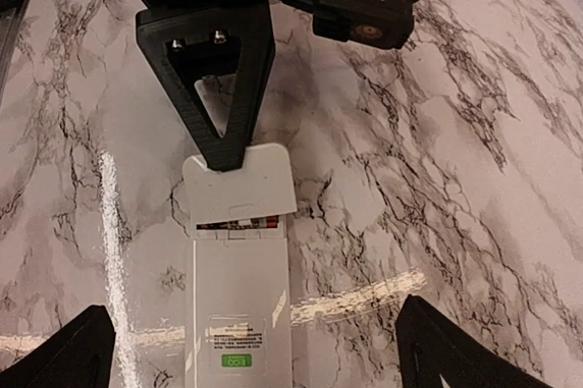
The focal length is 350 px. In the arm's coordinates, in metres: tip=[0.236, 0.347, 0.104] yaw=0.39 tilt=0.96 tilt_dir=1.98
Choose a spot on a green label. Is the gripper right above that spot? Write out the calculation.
Green label: at (234, 361)
Where the gripper would land: (257, 325)
Offset right in the image ≈ -0.012 m
Offset up in the image ≈ -0.019 m
Image right, in the arm's axes = (cos(yaw), sin(yaw)) = (cos(0.39), sin(0.39)) = (0.925, 0.380)
Image up, in the arm's axes = (-sin(yaw), cos(yaw)) = (-0.380, 0.925)
Move = offset right · image right + offset up · image up = -0.012 · (0.925, 0.380) + (-0.019) · (-0.380, 0.925) = (-0.004, -0.022) m
Goal = tip + move = (0.236, 0.347) + (-0.004, -0.022) = (0.232, 0.325) m
Distance to move = √((-0.004)² + (-0.022)²) = 0.022 m
Lined up (within 0.02 m)? 0.022 ≥ 0.02, so no
